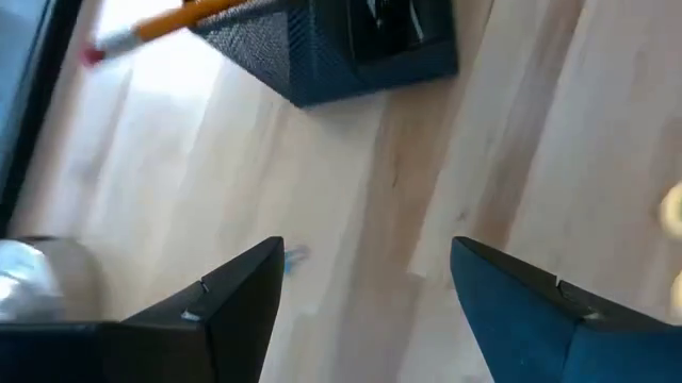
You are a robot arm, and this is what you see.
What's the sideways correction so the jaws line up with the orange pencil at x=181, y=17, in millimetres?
left by 86
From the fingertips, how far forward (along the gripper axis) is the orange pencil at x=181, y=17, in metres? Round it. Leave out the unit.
0.08
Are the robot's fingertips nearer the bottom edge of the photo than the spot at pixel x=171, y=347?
no
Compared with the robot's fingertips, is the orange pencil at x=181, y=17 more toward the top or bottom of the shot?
top
